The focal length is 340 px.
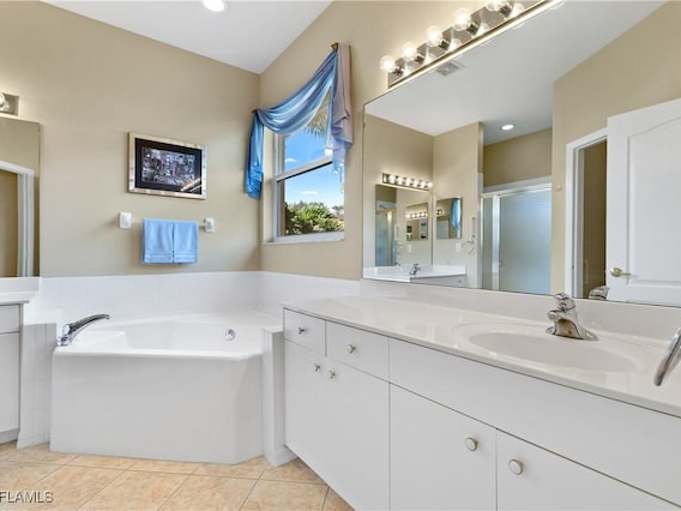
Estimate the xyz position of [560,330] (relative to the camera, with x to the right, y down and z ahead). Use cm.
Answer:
(66, 23, 100)

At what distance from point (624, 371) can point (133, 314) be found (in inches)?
112

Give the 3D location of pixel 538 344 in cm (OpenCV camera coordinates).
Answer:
(62, 28, 103)

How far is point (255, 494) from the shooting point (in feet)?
4.98

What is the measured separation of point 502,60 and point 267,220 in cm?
227

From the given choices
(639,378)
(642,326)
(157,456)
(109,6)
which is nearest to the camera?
(639,378)

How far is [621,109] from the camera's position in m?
1.02

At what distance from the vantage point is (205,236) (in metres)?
2.88

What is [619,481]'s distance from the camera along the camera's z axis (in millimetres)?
610

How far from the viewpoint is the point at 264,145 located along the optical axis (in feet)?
10.2

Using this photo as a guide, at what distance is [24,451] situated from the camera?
1866mm

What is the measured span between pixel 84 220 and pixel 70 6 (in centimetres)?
142

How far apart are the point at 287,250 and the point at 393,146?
1326mm

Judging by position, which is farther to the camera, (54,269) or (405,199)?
(54,269)

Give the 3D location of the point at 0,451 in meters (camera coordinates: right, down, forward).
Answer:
(-1.79, 1.03, 1.86)

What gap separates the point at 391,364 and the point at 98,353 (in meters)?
1.60

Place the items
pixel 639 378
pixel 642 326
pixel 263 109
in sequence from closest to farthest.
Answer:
pixel 639 378, pixel 642 326, pixel 263 109

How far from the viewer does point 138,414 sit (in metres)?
1.79

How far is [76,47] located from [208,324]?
212 cm

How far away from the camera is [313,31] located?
2.41 m

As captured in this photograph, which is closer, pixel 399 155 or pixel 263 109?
pixel 399 155

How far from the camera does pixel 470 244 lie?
1.47 metres

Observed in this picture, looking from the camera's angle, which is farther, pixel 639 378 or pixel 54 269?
pixel 54 269
